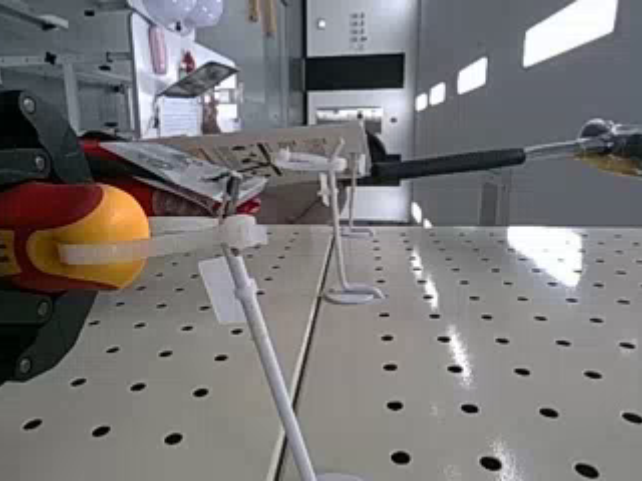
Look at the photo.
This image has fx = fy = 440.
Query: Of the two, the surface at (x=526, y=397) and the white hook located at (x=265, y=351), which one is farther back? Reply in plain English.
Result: It's the surface at (x=526, y=397).
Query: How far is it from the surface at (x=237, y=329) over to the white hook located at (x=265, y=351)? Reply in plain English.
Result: Somewhere around 130 mm.
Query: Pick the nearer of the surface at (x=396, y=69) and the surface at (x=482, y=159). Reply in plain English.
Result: Pretty sure it's the surface at (x=482, y=159).
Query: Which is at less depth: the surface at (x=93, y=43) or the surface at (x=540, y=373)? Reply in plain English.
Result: That would be the surface at (x=540, y=373).
